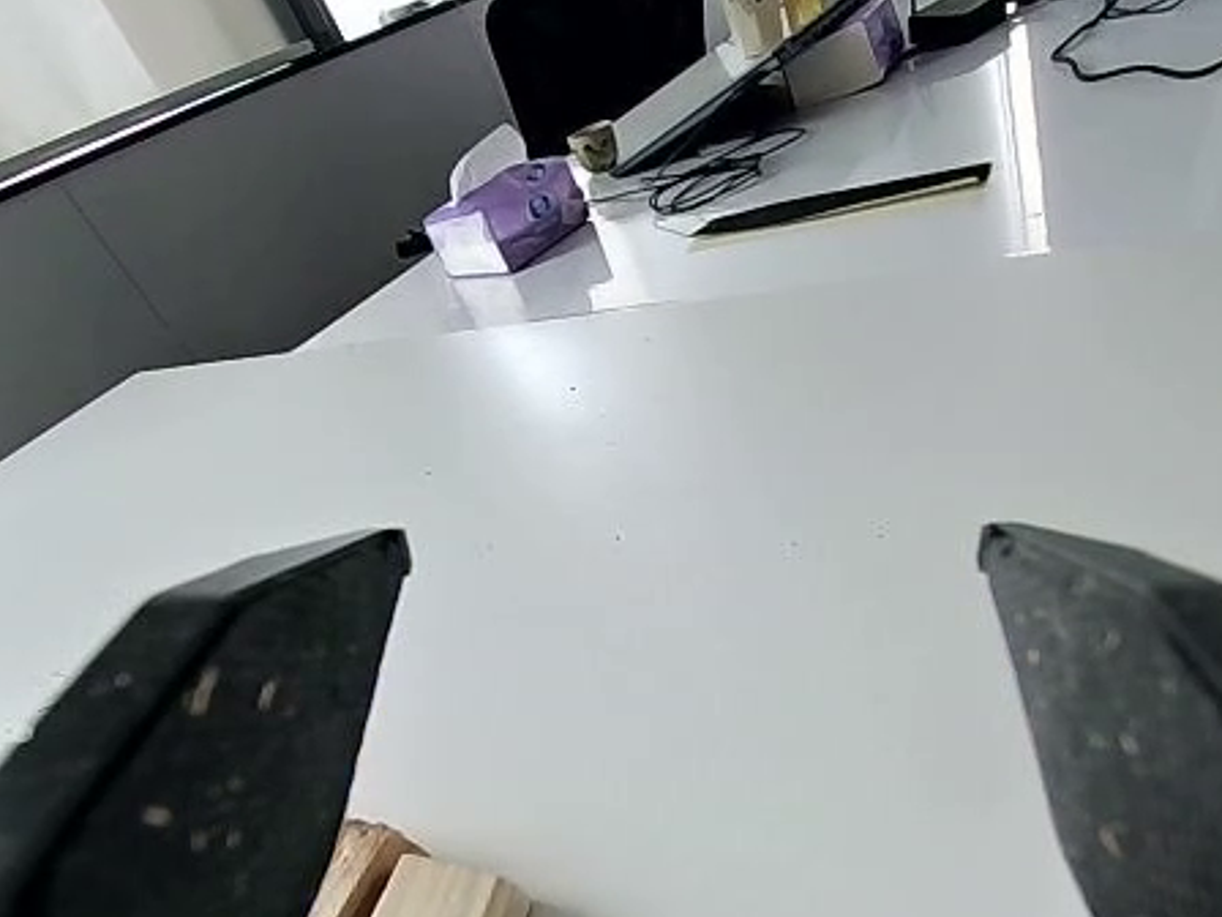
The purple tissue box at x=511, y=216: which way does the flat black strip have to move to get there, right or left? Format: JSON
Answer: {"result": "left"}
Looking at this image, is the purple tissue box at x=511, y=216 too wide for a gripper whose fingers open to 20 cm? Format: JSON
Answer: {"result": false}
